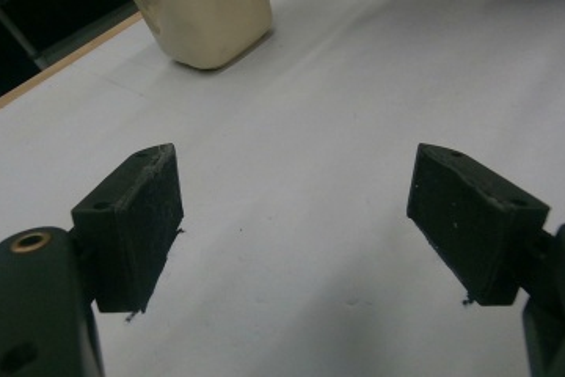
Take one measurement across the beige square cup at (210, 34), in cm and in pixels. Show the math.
Physical size ≈ 8.5 cm
Edge pixels: (154, 34), (262, 34)
Size in pixels = 262 - 154 = 108 px
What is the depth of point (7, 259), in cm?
6.7
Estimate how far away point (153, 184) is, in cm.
9.1
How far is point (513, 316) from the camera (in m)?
0.111
